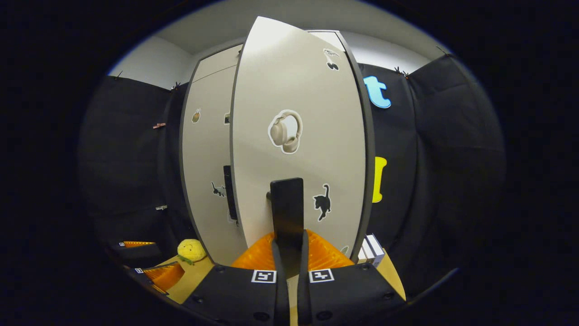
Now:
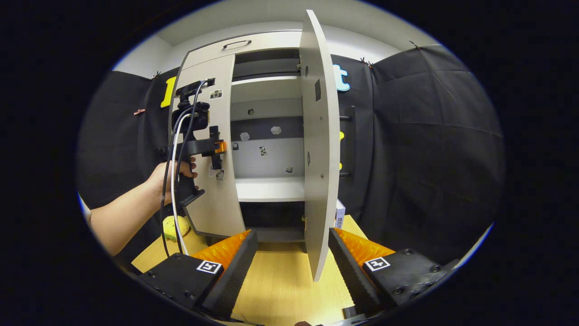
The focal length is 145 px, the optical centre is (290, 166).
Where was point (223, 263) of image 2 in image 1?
on the gripper
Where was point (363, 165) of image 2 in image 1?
[402, 196]
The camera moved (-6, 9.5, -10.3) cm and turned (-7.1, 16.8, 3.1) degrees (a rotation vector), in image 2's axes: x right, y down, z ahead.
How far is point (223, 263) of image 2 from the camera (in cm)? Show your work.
Same point in image 1: it moves with the camera, so can't triangulate
Estimated depth ≈ 7.5 cm
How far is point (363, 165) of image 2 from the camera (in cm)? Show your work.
Same point in image 1: (402, 196)
Lens distortion: too large to triangulate
Estimated depth ≈ 101.0 cm
